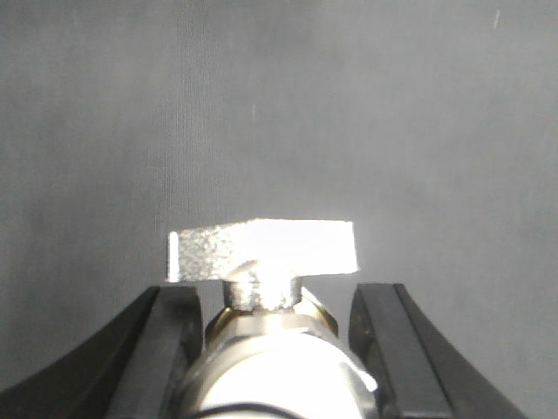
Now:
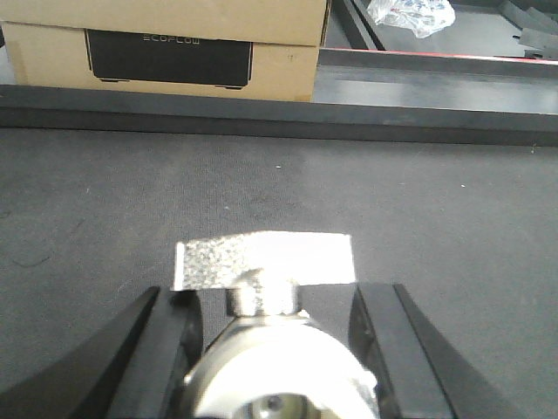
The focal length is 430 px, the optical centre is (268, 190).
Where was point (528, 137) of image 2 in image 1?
out of view
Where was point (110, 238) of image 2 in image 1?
[107, 78]
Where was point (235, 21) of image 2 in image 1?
out of view
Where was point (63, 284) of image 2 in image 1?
[62, 124]
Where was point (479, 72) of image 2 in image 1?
out of view
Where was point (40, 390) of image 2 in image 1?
on the gripper
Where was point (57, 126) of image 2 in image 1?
out of view
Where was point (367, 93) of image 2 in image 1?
out of view
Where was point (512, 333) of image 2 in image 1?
[530, 178]
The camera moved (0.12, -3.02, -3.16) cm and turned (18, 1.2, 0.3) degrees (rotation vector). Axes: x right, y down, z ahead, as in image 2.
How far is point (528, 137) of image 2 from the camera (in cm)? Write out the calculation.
Match in image 1: out of view, so can't triangulate
Depth by eye ≈ 84.5 cm
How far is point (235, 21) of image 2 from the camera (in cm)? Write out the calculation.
Match in image 1: out of view, so can't triangulate
Depth by eye ≈ 63.9 cm
